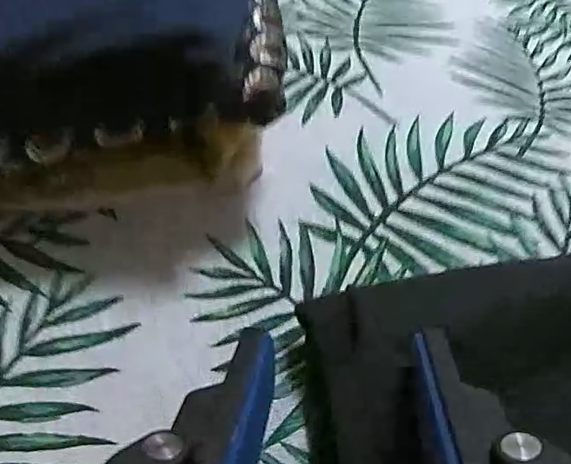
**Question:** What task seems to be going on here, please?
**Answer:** The gripper seems to be positioned at the edge of a black item, perhaps to grasp it, though the exact task isn't clear.

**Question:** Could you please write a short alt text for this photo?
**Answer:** A robot gripper's two fingers reach over a leaf-patterned surface with dark objects on it.

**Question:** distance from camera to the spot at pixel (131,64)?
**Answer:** Around 13.6 cm

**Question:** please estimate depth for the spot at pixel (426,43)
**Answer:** Around 26.6 cm

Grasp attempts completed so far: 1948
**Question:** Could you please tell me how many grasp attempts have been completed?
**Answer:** 1948 grasp attempts

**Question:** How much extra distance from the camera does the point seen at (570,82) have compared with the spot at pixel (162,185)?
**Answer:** Around 6.2 cm

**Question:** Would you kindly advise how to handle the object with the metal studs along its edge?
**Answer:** Gently, without scraping the studs.

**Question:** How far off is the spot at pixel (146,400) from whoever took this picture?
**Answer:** Around 14.8 cm

